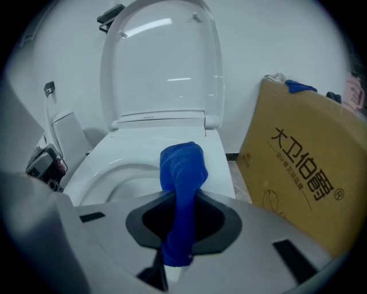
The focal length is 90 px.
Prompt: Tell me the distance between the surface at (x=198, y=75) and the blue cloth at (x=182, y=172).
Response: 26.3 cm

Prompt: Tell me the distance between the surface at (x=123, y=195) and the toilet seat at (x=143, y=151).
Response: 19.1 cm

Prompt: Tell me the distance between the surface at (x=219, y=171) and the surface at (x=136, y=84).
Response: 34.0 cm

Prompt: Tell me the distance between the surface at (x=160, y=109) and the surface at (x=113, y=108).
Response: 19.3 cm

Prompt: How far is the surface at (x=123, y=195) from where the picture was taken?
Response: 23.1 cm

